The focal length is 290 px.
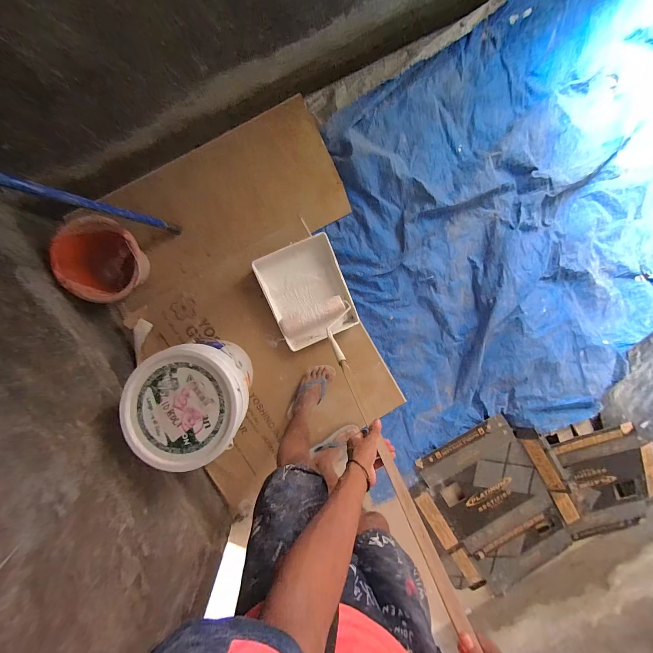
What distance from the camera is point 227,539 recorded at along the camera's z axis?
1077mm

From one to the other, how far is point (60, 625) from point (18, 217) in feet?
3.211

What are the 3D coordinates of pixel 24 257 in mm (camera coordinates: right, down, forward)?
(-837, -192, 796)

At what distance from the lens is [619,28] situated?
3.703 ft

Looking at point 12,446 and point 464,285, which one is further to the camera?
point 464,285

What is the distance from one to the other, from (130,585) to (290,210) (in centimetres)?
114.7

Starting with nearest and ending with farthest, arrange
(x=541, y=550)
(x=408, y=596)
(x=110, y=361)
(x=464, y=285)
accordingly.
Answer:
(x=408, y=596)
(x=110, y=361)
(x=464, y=285)
(x=541, y=550)

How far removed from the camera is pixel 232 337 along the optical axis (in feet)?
3.511

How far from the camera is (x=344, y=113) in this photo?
1037 millimetres

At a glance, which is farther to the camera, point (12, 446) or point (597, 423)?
point (597, 423)

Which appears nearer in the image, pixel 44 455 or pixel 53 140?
pixel 44 455

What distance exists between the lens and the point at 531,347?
1059mm

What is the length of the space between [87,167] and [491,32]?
1491mm

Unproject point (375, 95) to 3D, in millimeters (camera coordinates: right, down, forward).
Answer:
(178, -840, 1047)

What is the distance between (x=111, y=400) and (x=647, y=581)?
2063 mm

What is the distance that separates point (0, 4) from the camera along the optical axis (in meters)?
0.468

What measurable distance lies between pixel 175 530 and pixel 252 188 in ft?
3.715

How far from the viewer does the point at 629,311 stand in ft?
3.929

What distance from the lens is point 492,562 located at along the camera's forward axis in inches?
49.07

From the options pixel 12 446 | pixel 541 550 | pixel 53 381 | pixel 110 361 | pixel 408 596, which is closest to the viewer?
pixel 408 596

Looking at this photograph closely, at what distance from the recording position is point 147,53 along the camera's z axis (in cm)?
65.5

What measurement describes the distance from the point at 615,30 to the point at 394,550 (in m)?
1.977

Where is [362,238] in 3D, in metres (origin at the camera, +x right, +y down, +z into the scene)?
(0.136, -0.329, 1.080)
